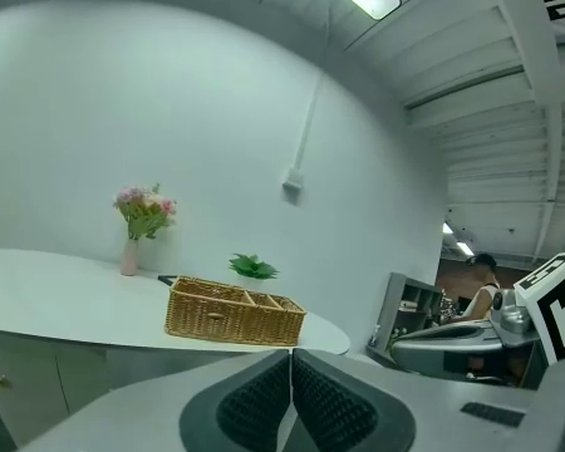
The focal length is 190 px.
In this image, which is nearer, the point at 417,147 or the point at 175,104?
the point at 175,104

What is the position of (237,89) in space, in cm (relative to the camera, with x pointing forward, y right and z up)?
(91.2, -23.5, 72.3)

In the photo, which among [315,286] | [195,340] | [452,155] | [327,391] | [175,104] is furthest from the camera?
[452,155]

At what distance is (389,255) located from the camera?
1.364m

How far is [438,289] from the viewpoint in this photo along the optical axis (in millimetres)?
1513

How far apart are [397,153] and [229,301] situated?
1.739 metres

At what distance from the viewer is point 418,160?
1.635 m

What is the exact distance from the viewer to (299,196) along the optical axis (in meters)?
1.034

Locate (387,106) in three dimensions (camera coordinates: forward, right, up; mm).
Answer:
(1459, 903, 1101)

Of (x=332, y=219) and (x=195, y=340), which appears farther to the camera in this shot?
(x=332, y=219)

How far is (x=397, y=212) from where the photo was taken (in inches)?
55.90

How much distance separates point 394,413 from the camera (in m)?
0.034

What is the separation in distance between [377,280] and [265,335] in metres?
1.193

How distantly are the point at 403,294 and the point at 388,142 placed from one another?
49.47 inches

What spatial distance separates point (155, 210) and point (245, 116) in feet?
2.118

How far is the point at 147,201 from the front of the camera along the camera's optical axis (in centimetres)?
59.0

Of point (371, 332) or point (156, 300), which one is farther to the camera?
point (371, 332)

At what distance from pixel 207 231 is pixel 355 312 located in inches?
43.25

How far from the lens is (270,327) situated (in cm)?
39.4

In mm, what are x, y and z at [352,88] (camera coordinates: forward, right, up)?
(1273, 507, 1064)

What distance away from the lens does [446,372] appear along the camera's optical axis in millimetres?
96

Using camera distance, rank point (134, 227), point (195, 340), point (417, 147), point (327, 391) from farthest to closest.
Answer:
point (417, 147), point (134, 227), point (195, 340), point (327, 391)

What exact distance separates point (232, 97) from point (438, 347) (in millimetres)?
1164
